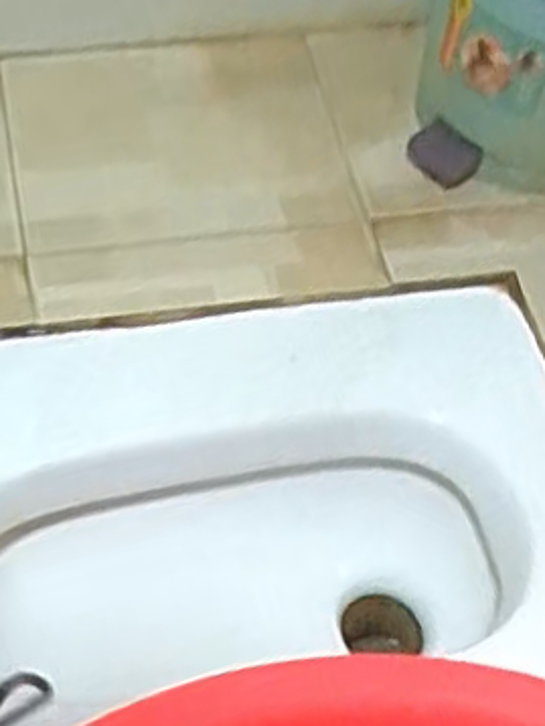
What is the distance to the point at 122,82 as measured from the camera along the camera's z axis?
3.675 ft

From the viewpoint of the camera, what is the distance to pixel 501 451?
93.6 centimetres

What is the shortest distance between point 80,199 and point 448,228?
0.322m

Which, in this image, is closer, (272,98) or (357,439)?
(357,439)

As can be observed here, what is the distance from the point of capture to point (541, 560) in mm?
868

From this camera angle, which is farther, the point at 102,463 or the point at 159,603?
the point at 159,603

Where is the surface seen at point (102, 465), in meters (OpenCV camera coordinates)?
(-0.130, 0.078, 0.904)

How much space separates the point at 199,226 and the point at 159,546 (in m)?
0.278

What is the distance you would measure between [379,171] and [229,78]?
179 millimetres

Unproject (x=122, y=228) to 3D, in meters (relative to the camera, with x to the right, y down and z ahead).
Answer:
(-0.128, -0.113, 1.023)

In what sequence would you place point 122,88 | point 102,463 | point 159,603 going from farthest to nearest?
point 122,88 → point 159,603 → point 102,463

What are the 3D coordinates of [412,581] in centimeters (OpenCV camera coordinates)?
(12.0, 18.6, 100.7)

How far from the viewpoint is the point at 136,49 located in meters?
1.147

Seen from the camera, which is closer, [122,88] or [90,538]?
[90,538]

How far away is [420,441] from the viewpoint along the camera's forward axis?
0.950m

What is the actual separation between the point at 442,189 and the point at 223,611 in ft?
1.382

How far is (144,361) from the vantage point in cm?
95.9

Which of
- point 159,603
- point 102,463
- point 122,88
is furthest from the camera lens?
point 122,88

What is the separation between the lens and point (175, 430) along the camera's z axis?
925 mm

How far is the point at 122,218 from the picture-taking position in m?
1.026

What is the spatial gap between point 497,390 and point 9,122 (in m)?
0.492

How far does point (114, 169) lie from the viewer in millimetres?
1059

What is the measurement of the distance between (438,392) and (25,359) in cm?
33.0
